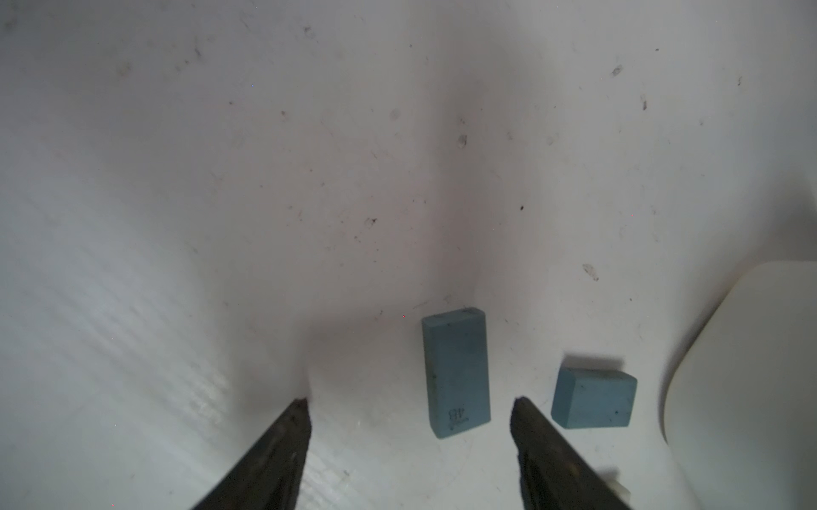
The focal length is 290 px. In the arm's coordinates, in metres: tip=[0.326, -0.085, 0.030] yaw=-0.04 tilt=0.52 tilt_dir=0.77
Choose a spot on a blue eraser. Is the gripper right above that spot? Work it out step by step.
Blue eraser: at (456, 370)
Going straight down, the gripper lands at: (389, 380)
Gap right in the image ~ 0.024 m
Gap up in the image ~ 0.005 m
Image right, in the arm's axes = (cos(yaw), sin(yaw)) = (cos(-0.04), sin(-0.04)) = (0.999, -0.040)
Image up, in the arm's axes = (-sin(yaw), cos(yaw)) = (0.040, 0.999)
Move = gap right * image right + gap up * image up = 0.024 * (0.999, -0.040) + 0.005 * (0.040, 0.999) = (0.024, 0.004) m
Target = tip + move = (0.326, -0.085) + (0.024, 0.004) = (0.350, -0.081) m
Length of the move = sqrt(0.024**2 + 0.004**2) = 0.024 m
Lined up (within 0.02 m)? 0.024 >= 0.02, so no
